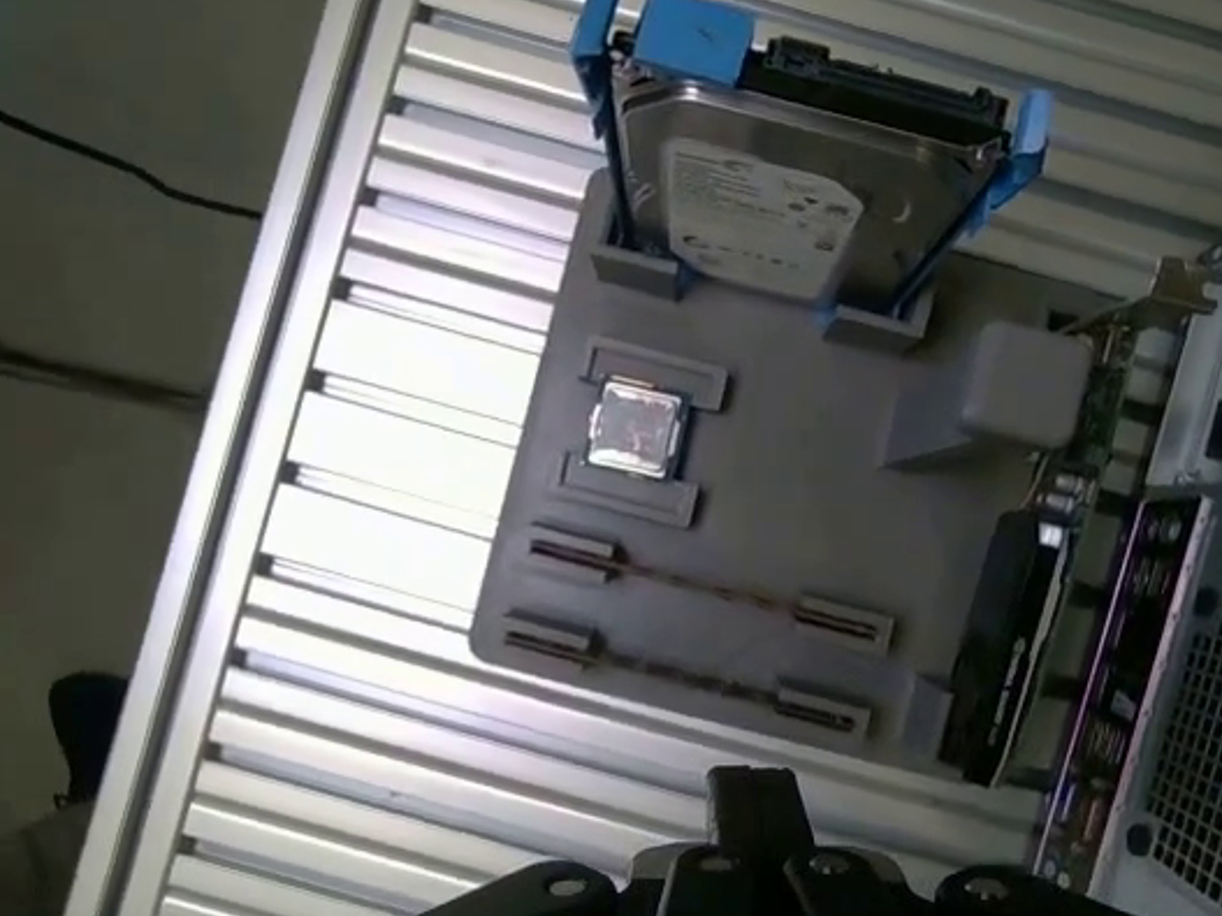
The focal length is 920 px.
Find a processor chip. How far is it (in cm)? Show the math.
Location: (634, 416)
Edge pixels: (593, 418), (681, 439)
Size in pixels = sqrt((681 - 593)^2 + (439 - 418)^2) = 90 px
Physical size: about 3.5 cm
Distance = focal length * physical size / size in pixels = 920 * 3.5 / 90 = 35.8 cm
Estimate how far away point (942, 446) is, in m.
0.28
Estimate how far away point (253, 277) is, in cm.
37.2
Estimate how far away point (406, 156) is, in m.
0.38
